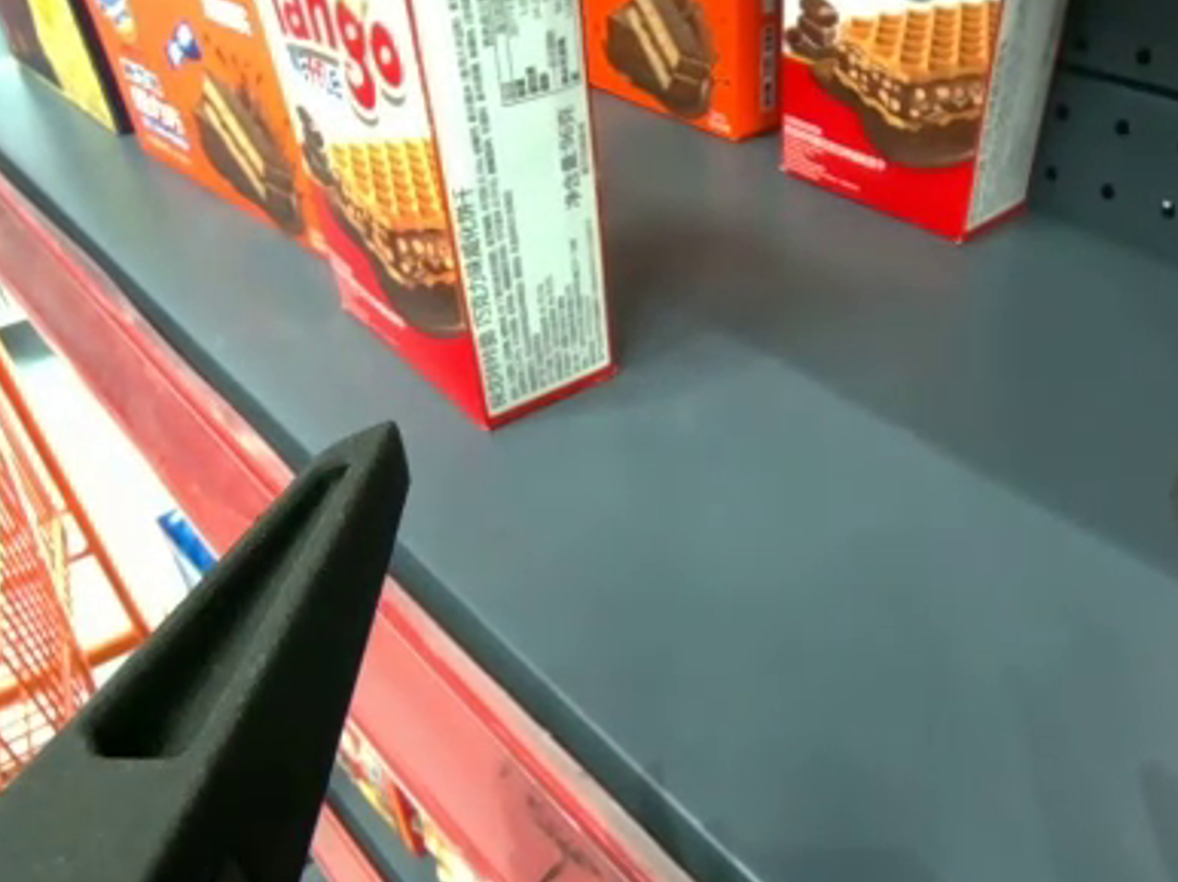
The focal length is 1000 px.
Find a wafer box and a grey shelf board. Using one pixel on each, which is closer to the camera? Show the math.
Wafer box: pixel (923, 19), depth ≈ 36.7 cm
Grey shelf board: pixel (807, 566), depth ≈ 27.0 cm
Comparison: 27.0 < 36.7
Closer to the camera: grey shelf board
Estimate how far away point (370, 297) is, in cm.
32.8
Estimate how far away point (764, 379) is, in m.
0.333
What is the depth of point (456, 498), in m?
0.291
